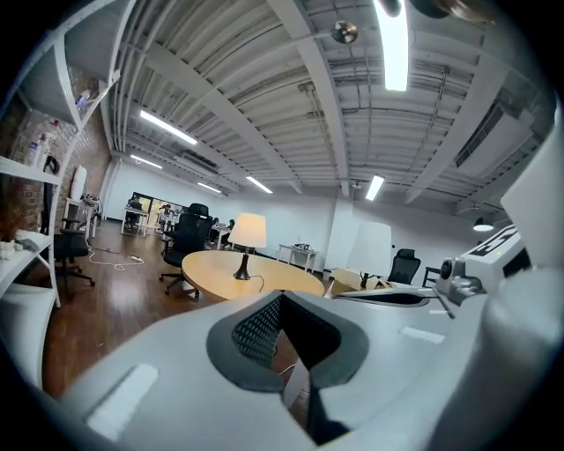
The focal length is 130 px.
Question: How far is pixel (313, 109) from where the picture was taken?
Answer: About 66.0 inches.

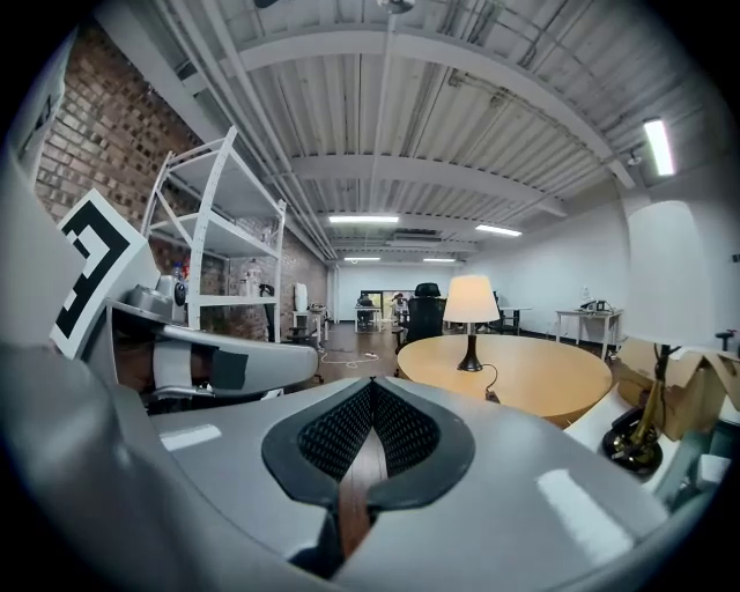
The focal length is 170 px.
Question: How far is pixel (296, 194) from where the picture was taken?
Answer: About 106.9 inches.

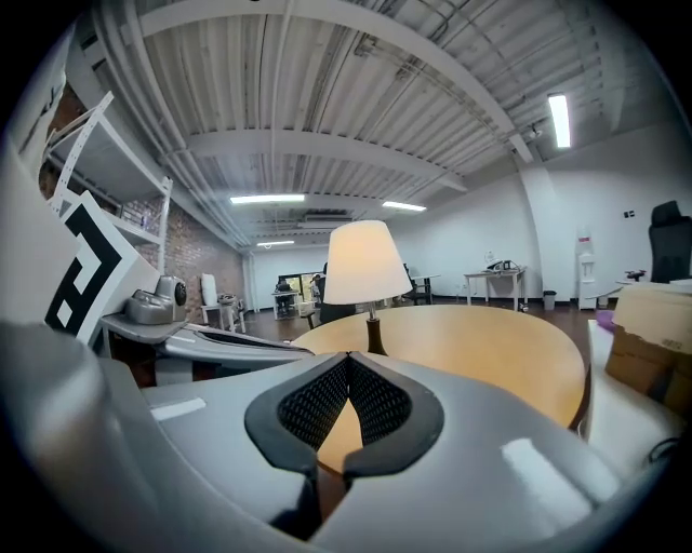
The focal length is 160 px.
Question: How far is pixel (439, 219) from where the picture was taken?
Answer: About 158.1 inches.

